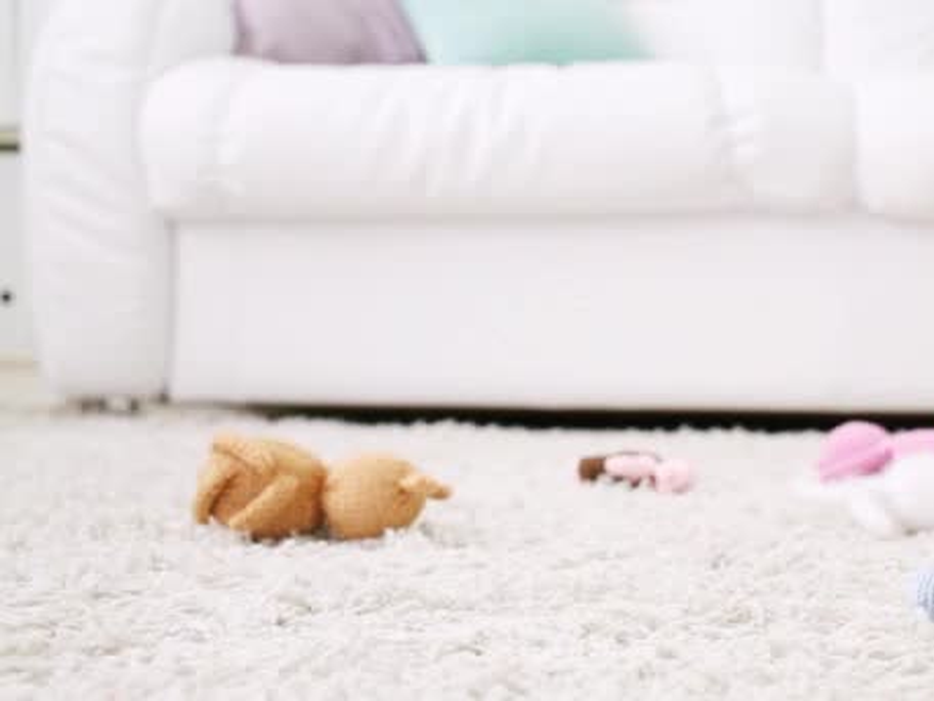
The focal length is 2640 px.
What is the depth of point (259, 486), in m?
2.426
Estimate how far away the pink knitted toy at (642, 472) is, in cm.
266.6
